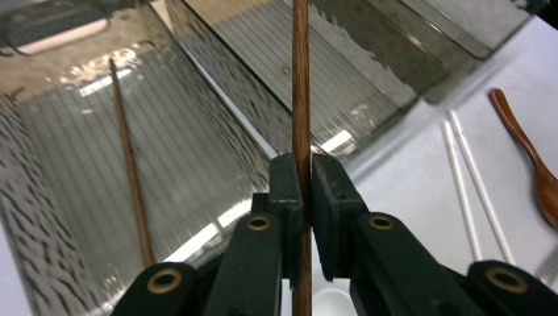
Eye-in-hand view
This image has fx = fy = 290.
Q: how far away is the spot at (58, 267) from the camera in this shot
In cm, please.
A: 19 centimetres.
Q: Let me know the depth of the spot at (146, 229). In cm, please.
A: 24 centimetres.
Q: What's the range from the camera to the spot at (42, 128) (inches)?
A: 11 inches.
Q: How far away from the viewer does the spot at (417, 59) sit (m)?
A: 0.27 metres.
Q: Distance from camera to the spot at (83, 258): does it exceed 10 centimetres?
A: Yes.
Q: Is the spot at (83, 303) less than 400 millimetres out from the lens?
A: Yes.
